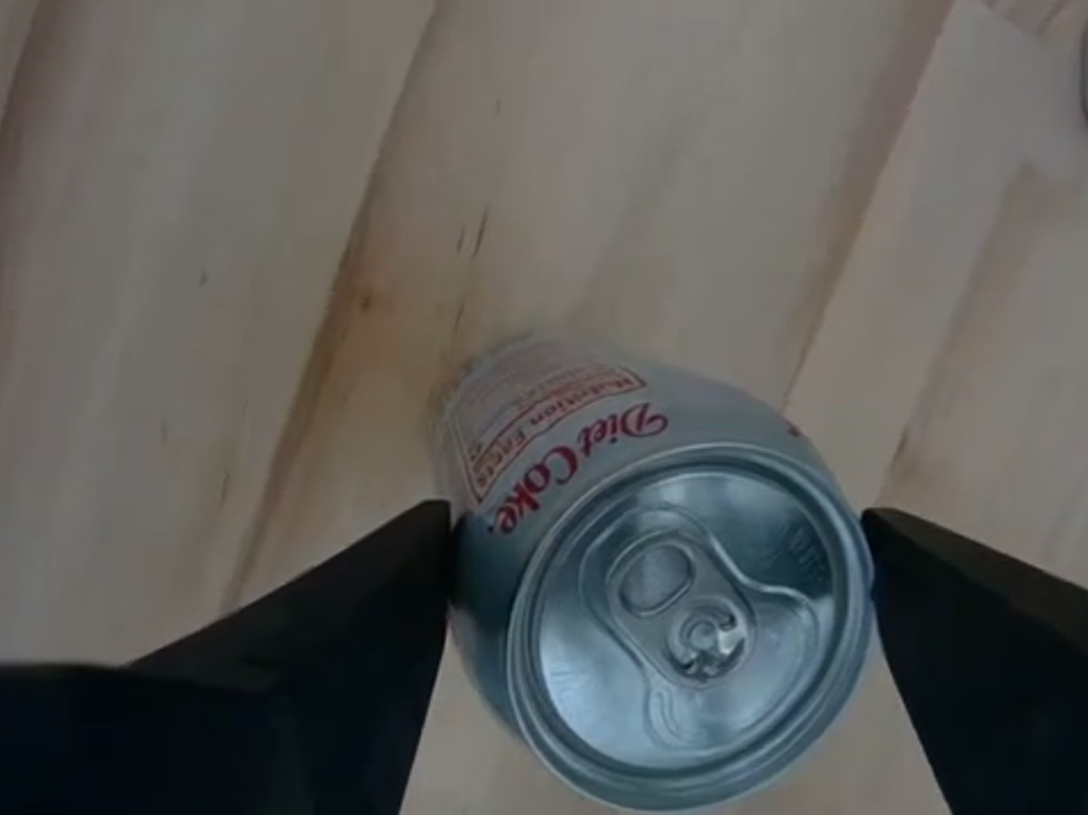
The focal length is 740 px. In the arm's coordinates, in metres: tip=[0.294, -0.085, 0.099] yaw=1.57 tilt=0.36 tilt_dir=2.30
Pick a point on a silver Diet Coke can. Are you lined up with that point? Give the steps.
Silver Diet Coke can: pixel (674, 597)
Going straight down, the gripper lands at: (678, 545)
Gap right in the image ≈ -0.003 m
Gap up in the image ≈ -0.006 m
Image right, in the arm's axes = (cos(yaw), sin(yaw)) = (cos(1.57), sin(1.57)) = (0.001, 1.000)
Image up, in the arm's axes = (-sin(yaw), cos(yaw)) = (-1.000, 0.001)
Move = gap right × image right + gap up × image up = -0.003 × (0.001, 1.000) + (-0.006) × (-1.000, 0.001) = (0.006, -0.003) m
New position = tip + move = (0.294, -0.085) + (0.006, -0.003) = (0.300, -0.088) m
Distance to move = √(0.006² + (-0.003)²) = 0.007 m
Lined up (within 0.02 m)? 0.007 < 0.02, so yes
